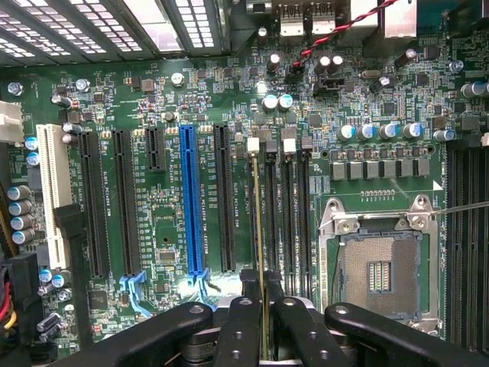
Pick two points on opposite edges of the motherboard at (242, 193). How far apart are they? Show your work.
Actual size: about 26.8 cm
Edges: (17, 205), (446, 183)
Apparent size = sqrt((446 - 17)^2 + (205 - 183)^2) = 430 px
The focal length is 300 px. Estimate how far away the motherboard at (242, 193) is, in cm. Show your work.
Distance = focal length * actual size / apparent size = 300 * 26.8 / 430 = 18.7 cm
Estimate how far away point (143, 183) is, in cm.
18.9
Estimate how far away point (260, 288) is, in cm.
12.9
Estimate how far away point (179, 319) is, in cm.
9.4
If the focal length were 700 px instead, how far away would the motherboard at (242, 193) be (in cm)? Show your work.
Distance = focal length * actual size / apparent size = 700 * 26.8 / 430 = 43.6 cm
